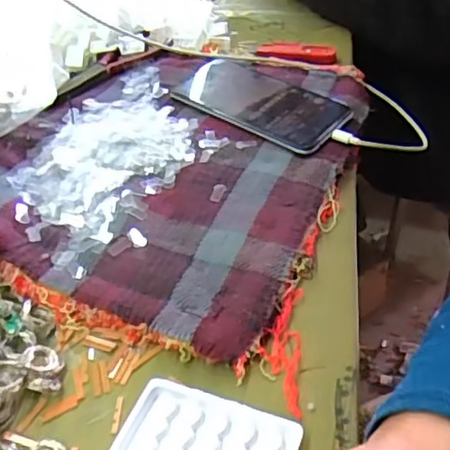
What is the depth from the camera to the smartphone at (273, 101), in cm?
54.2
